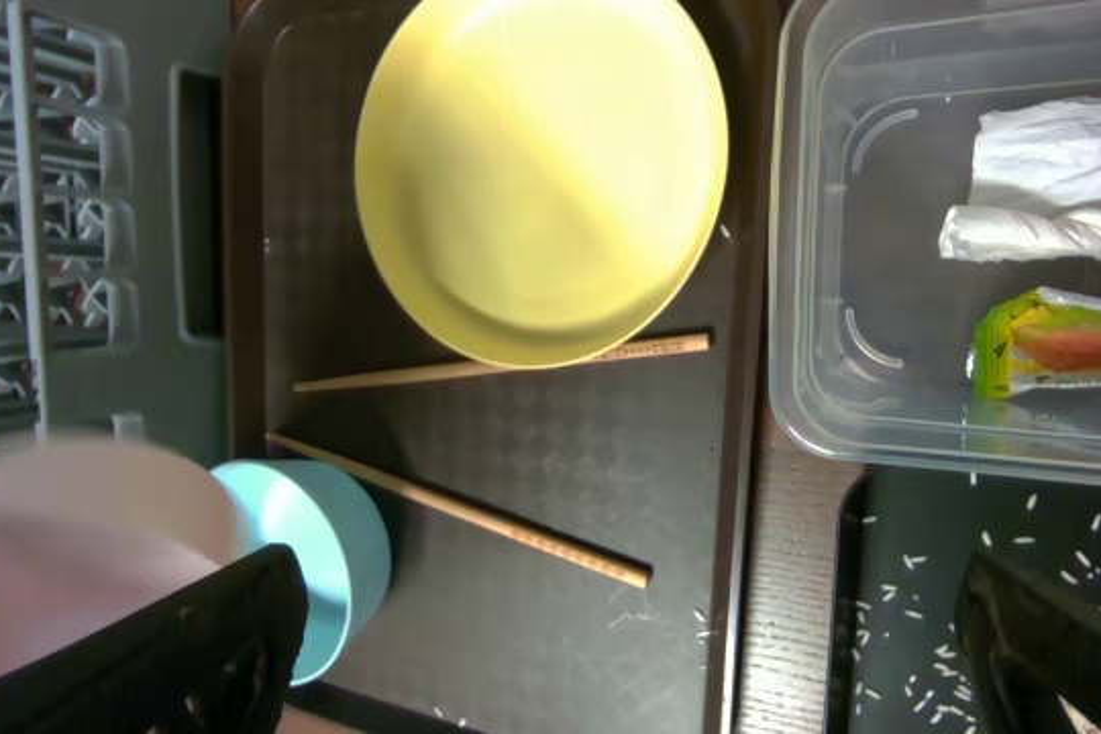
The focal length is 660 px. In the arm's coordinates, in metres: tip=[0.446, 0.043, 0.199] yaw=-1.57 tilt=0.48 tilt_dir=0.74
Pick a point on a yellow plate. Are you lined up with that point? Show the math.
Yellow plate: at (543, 133)
Spot straight below the gripper: (777, 412)
Gap right in the picture ≈ -0.111 m
Gap up in the picture ≈ 0.125 m
Picture right, in the arm's axes = (cos(yaw), sin(yaw)) = (cos(-1.57), sin(-1.57)) = (0.001, -1.000)
Picture up, in the arm's axes = (-sin(yaw), cos(yaw)) = (1.000, 0.001)
Move = gap right · picture right + gap up · picture up = -0.111 · (0.001, -1.000) + 0.125 · (1.000, 0.001) = (0.125, 0.111) m
Target = tip + move = (0.446, 0.043) + (0.125, 0.111) = (0.571, 0.154) m
Length of the move = √(0.125² + 0.111²) = 0.167 m
Lined up (within 0.02 m)? 0.167 ≥ 0.02, so no
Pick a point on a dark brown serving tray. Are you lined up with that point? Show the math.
Dark brown serving tray: at (598, 447)
Spot straight below the gripper: (777, 412)
Gap right in the picture ≈ -0.084 m
Gap up in the picture ≈ -0.023 m
Picture right, in the arm's axes = (cos(yaw), sin(yaw)) = (cos(-1.57), sin(-1.57)) = (0.001, -1.000)
Picture up, in the arm's axes = (-sin(yaw), cos(yaw)) = (1.000, 0.001)
Move = gap right · picture right + gap up · picture up = -0.084 · (0.001, -1.000) + (-0.023) · (1.000, 0.001) = (-0.023, 0.084) m
Target = tip + move = (0.446, 0.043) + (-0.023, 0.084) = (0.423, 0.127) m
Length of the move = √((-0.023)² + 0.084²) = 0.087 m
Lined up (within 0.02 m)? 0.087 ≥ 0.02, so no
